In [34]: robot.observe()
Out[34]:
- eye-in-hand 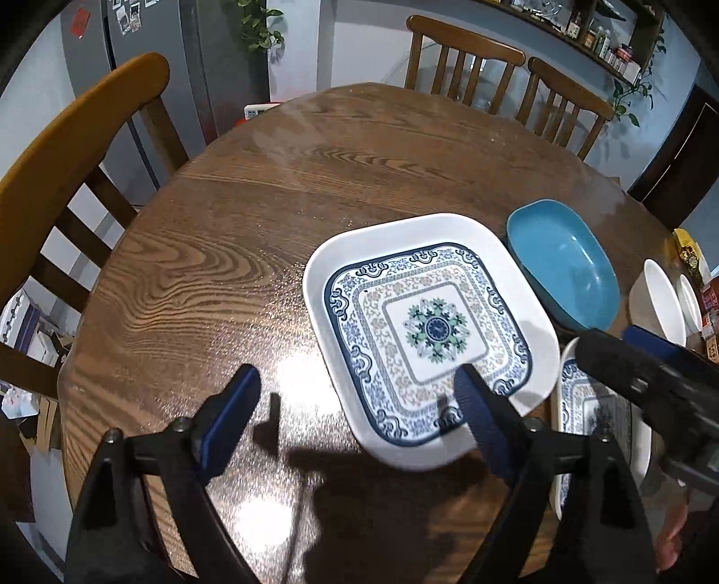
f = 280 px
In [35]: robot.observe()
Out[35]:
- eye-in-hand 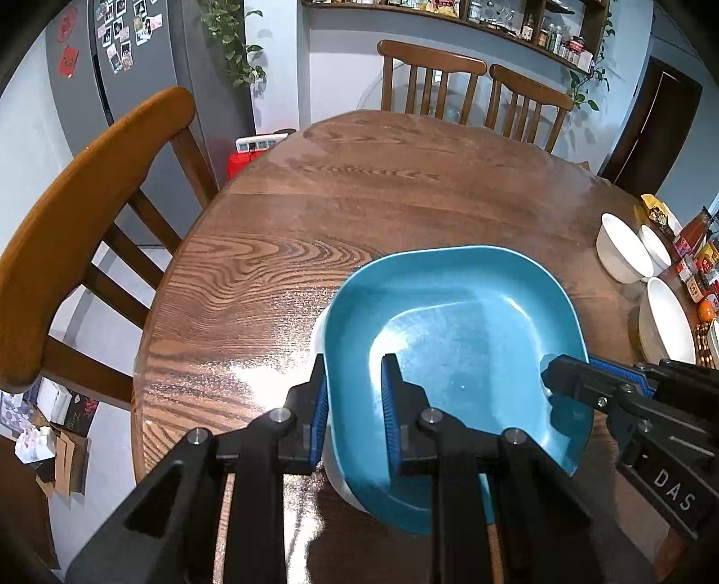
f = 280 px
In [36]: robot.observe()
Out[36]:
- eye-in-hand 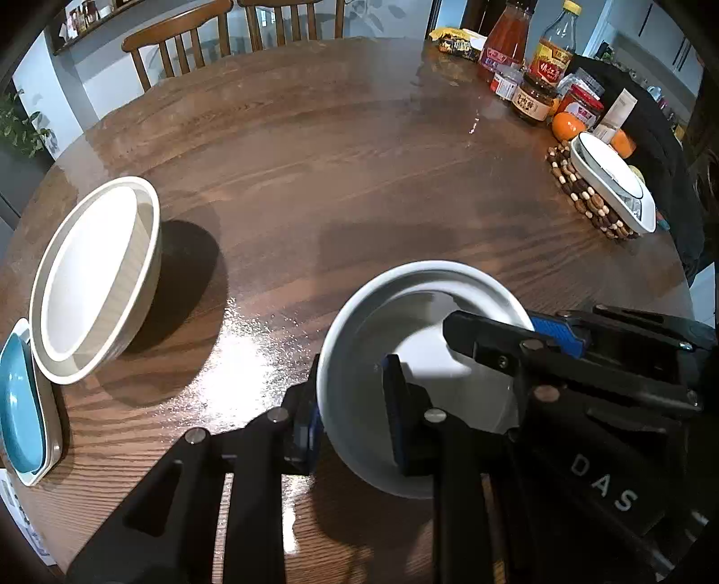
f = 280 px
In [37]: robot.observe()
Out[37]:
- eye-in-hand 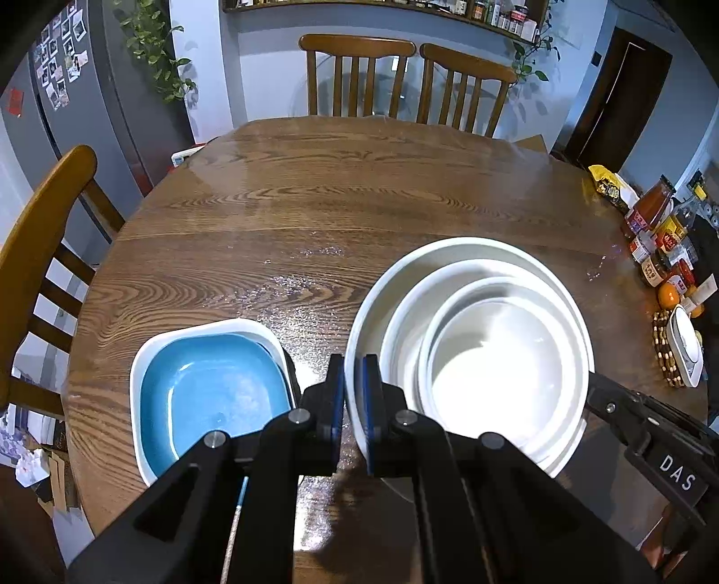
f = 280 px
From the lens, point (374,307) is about 11.9 cm away.
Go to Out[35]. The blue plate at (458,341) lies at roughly 13.1 cm from the camera.
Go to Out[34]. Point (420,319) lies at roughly 16.9 cm from the camera.
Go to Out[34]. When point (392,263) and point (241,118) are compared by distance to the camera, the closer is point (392,263).
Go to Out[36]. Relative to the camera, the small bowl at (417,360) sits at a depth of 12.0 cm.
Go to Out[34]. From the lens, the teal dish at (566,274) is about 20.5 cm away.
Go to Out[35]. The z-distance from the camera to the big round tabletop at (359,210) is 27.4 cm.
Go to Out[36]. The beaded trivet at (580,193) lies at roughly 21.5 cm from the camera.
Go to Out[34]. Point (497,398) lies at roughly 8.5 cm from the camera.
